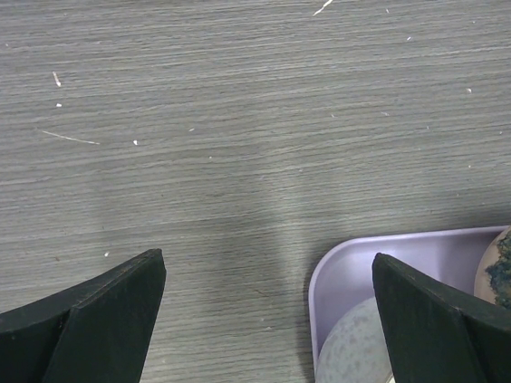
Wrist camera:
Measured against the claw, the tray @ x=448, y=255 lies right.
In the pointing direction, the distance still to close between the jaws and the tray @ x=448, y=255 is 42 mm.
